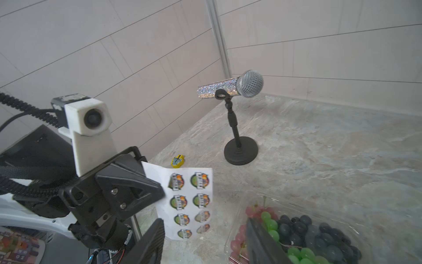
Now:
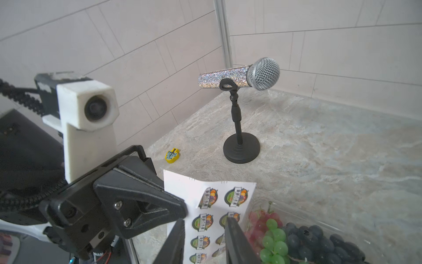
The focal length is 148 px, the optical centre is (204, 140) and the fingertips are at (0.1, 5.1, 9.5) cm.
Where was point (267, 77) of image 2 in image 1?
[252, 86]
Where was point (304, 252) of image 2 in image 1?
[294, 238]
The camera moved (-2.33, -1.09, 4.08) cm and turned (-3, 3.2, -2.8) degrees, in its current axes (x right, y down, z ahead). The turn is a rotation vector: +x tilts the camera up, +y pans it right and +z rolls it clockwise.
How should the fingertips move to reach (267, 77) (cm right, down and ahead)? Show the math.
Match in image 1: (252, 86)
Lens distortion: small
Corrected for the turn = (252, 86) rotated by (3, -3.2, 2.8) degrees = (247, 80)
Parallax in x = 247 − 267 = -20 px
Pixels from centre = 247 − 204 = 43 px
Depth = (focal length × move right − pixels from centre × move ahead) ÷ parallax = (148 × (-2.33) − 43 × 4.08) ÷ (-20) = (-344.84 − 175.44) ÷ (-20) = -520.28 ÷ (-20) = 26.0 cm
Right of the camera ≈ 11.1 cm
Down from the camera ≈ -10.3 cm
From the fingertips = (right, down, depth) − fingertips = (11.1, -10.3, 26.0) − (0.1, 5.1, 9.5) = (11.0, -15.4, 16.5) cm
Between the fingers? no
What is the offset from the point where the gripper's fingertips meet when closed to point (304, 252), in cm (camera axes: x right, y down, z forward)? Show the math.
Match in image 1: (294, 238)
Lens distortion: small
Corrected for the turn = (294, 238) rotated by (3, -3.2, 2.8) degrees = (276, 228)
Parallax in x = 276 − 304 = -28 px
Pixels from centre = 276 − 204 = 72 px
Depth = (focal length × move right − pixels from centre × move ahead) ÷ parallax = (148 × (-2.33) − 72 × 4.08) ÷ (-28) = (-344.84 − 293.76) ÷ (-28) = -638.6 ÷ (-28) = 22.8 cm
Right of the camera ≈ 15.6 cm
Down from the camera ≈ 16.1 cm
From the fingertips = (right, down, depth) − fingertips = (15.6, 16.1, 22.8) − (0.1, 5.1, 9.5) = (15.5, 11.0, 13.3) cm
Between the fingers? no
